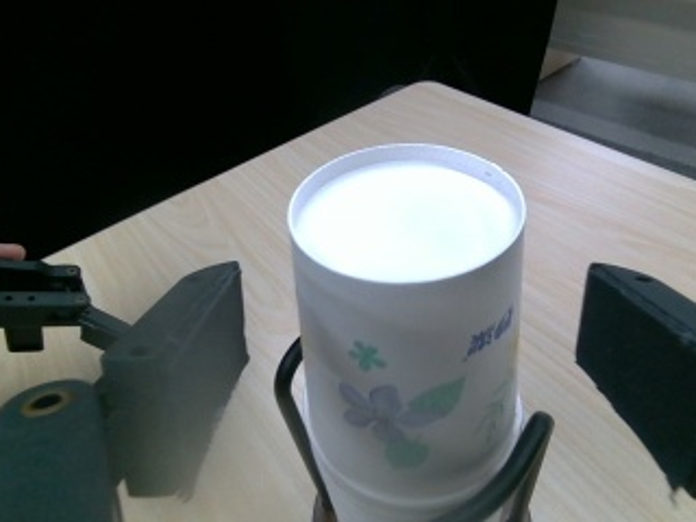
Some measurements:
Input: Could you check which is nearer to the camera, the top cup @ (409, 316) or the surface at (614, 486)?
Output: The top cup @ (409, 316)
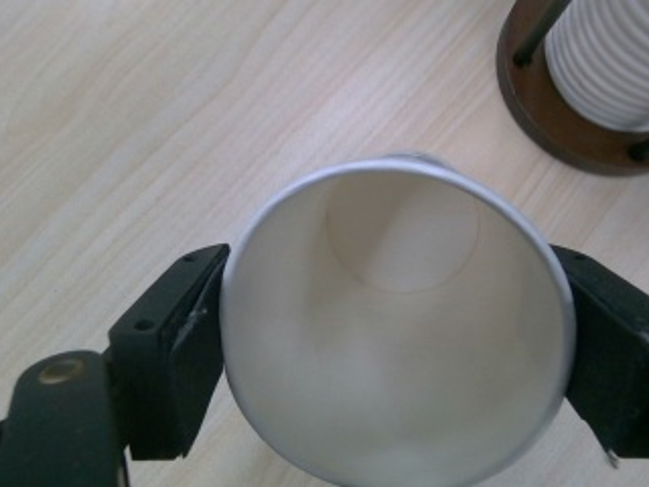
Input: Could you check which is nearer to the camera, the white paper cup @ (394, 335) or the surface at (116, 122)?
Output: The white paper cup @ (394, 335)
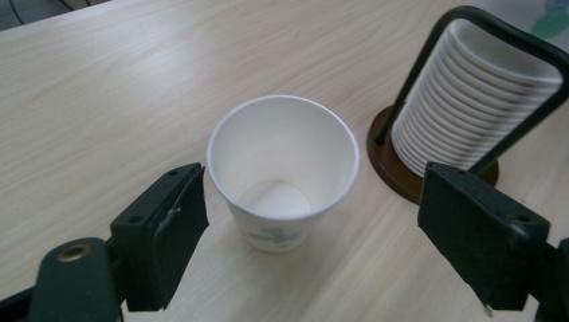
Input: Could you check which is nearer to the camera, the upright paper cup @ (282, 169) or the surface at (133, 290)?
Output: The surface at (133, 290)
